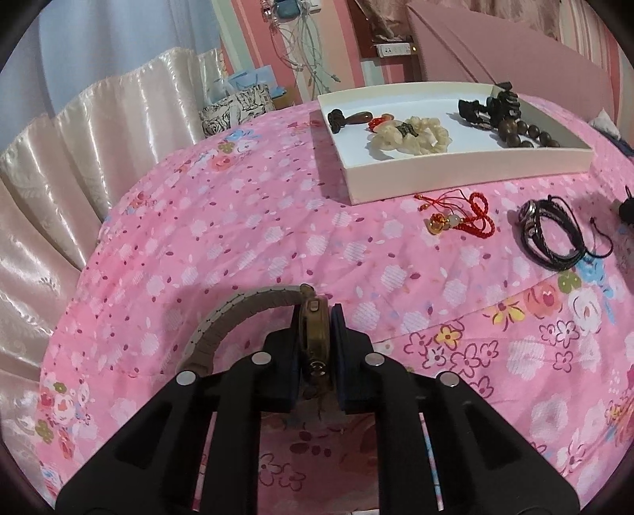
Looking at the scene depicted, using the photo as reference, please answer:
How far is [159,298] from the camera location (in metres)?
0.157

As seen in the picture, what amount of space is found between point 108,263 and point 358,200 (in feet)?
0.893

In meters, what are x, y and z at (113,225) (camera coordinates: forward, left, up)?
(0.272, 0.306, 0.040)

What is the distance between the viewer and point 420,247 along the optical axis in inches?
5.65

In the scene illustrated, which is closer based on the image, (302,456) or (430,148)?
(302,456)

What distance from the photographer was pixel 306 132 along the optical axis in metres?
0.297

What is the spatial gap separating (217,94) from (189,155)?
2.255 ft

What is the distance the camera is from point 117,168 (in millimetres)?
337

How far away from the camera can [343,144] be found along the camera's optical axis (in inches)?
9.93

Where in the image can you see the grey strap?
(238, 313)

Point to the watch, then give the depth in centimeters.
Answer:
(315, 333), 8.4 centimeters

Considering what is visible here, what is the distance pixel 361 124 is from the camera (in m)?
0.280

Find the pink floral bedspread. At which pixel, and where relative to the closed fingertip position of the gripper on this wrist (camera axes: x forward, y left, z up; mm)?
(238,222), offset (69, 66, 60)

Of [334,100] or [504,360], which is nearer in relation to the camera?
[504,360]

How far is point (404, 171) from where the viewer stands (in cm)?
16.1

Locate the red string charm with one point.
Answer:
(460, 218)

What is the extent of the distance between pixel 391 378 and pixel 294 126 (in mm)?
339

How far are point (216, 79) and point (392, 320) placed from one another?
1129 millimetres

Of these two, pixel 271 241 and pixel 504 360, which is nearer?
pixel 504 360

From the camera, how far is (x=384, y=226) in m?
0.162

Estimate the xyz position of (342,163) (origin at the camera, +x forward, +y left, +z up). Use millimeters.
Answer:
(165, -18, 63)
